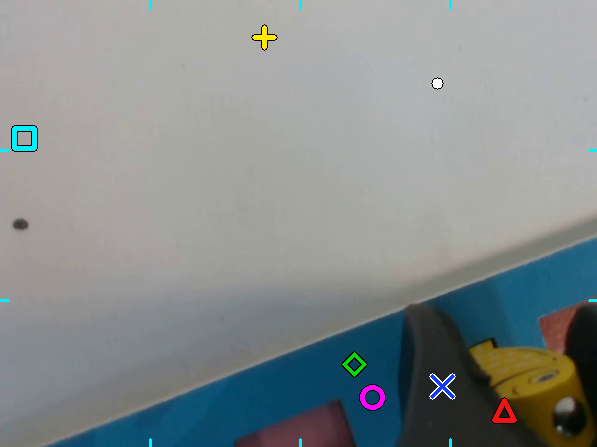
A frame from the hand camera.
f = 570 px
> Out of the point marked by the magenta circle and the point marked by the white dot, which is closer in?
the point marked by the magenta circle
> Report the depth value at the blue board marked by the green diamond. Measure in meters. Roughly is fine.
0.13 m
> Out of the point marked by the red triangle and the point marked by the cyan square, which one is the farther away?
the point marked by the cyan square
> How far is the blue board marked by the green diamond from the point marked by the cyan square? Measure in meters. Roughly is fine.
0.10 m
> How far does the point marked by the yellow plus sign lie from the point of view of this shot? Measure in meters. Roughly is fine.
0.16 m
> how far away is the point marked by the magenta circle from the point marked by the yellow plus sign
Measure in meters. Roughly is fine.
0.10 m
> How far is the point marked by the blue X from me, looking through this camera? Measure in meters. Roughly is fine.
0.08 m
